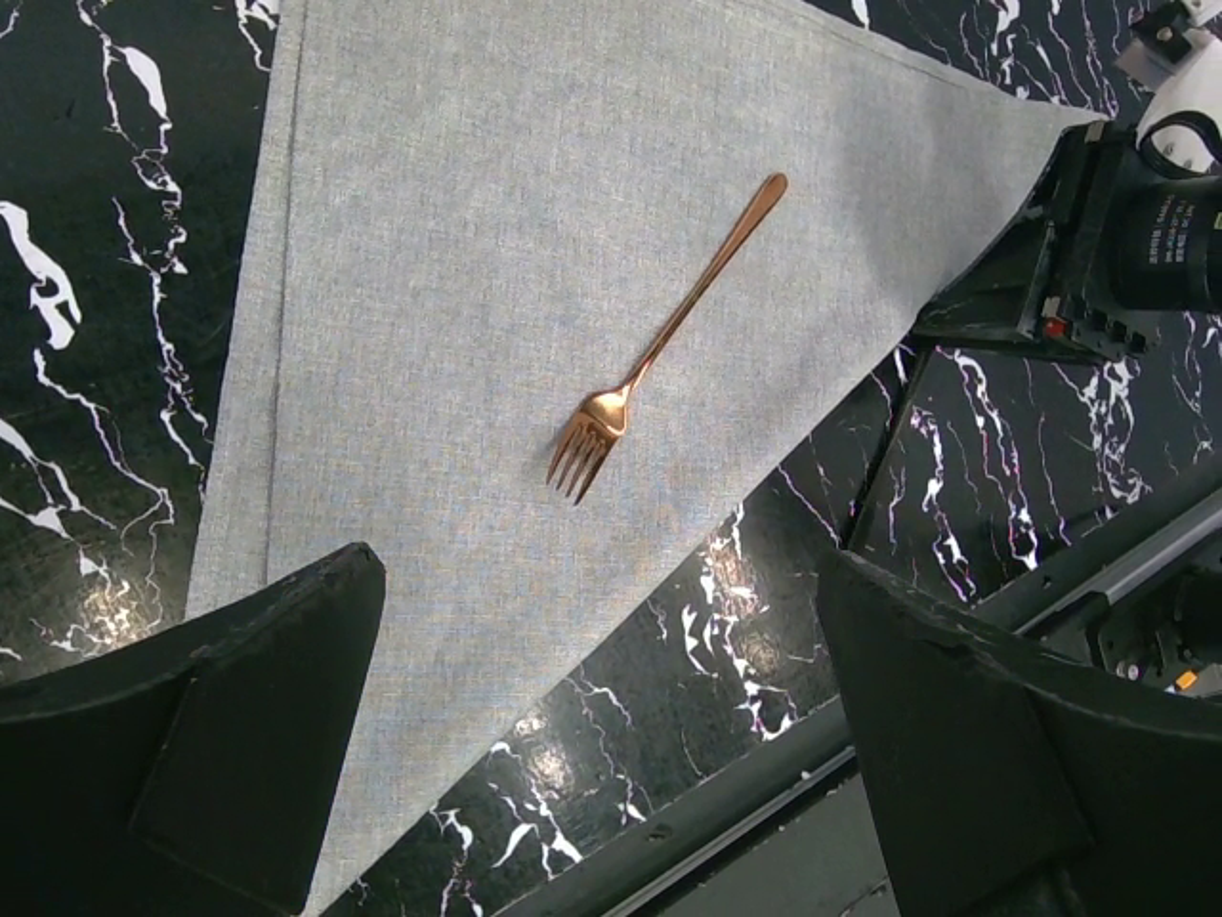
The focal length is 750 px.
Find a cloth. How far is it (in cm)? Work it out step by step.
Pixel: (503, 182)
Endpoints: (271, 93), (711, 527)
Apparent size = √((711 − 271)² + (527 − 93)²) = 618 px
Physical size ≈ 26.4 cm
Distance from the camera = focal length × physical size ÷ apparent size = 750 × 26.4 ÷ 618 = 32.0 cm
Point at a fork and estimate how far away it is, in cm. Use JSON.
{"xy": [596, 428], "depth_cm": 34.2}
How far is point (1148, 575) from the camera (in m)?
0.512
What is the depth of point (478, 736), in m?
0.312
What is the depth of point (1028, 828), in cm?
7.9
